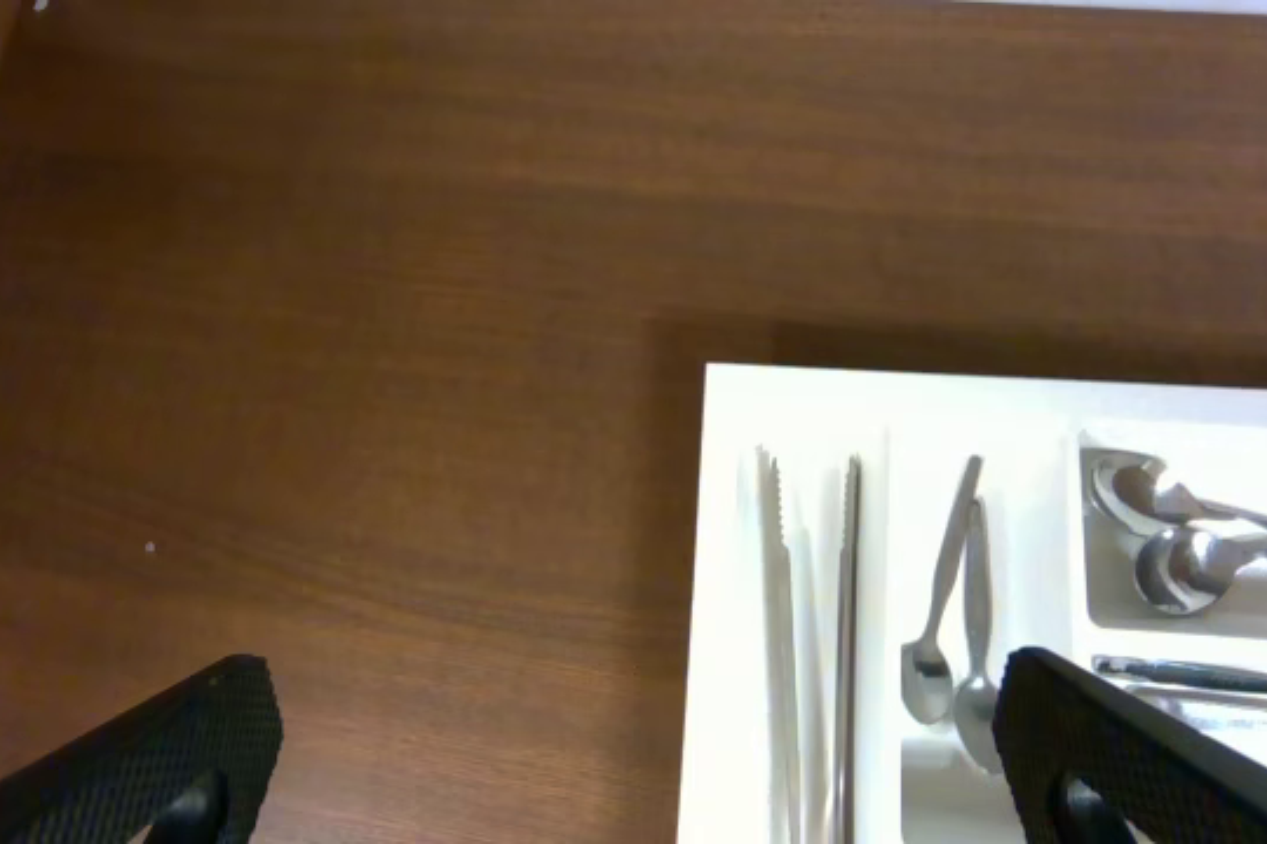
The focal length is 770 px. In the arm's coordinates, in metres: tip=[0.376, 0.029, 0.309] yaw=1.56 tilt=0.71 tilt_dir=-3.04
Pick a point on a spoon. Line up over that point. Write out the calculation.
Spoon: pixel (1190, 561)
Going straight down, the gripper lands at: (695, 637)
Gap right in the image: about 0.244 m
Gap up in the image: about 0.037 m
Image right, in the arm's axes = (cos(yaw), sin(yaw)) = (cos(1.56), sin(1.56)) = (0.011, 1.000)
Image up, in the arm's axes = (-sin(yaw), cos(yaw)) = (-1.000, 0.011)
Move = gap right * image right + gap up * image up = 0.244 * (0.011, 1.000) + 0.037 * (-1.000, 0.011) = (-0.034, 0.244) m
Target = tip + move = (0.376, 0.029) + (-0.034, 0.244) = (0.342, 0.273) m
Length of the move = sqrt((-0.034)^2 + 0.244^2) = 0.246 m
Lined up already (within 0.02 m)? 0.246 >= 0.02, so no
